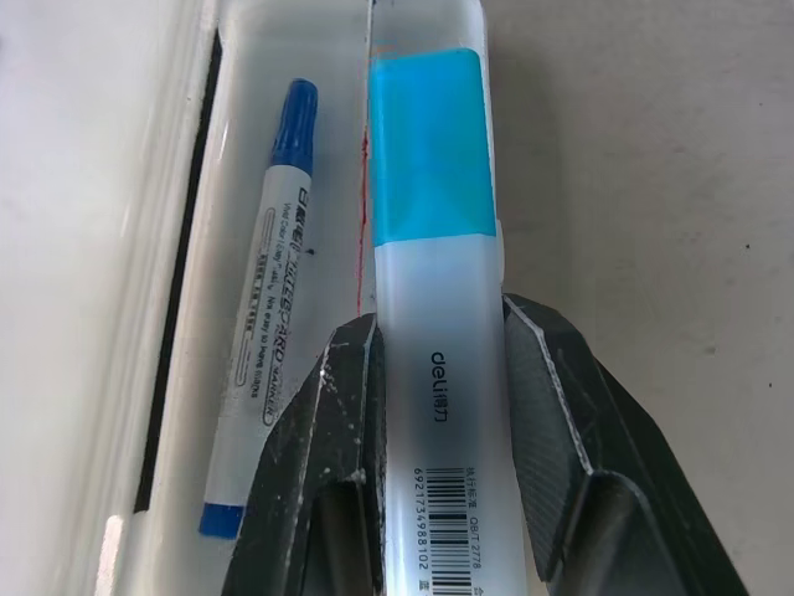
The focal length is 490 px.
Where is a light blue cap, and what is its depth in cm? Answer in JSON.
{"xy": [431, 162], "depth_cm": 10.1}
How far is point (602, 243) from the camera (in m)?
0.150
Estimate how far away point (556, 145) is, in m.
0.160
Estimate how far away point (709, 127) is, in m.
0.167
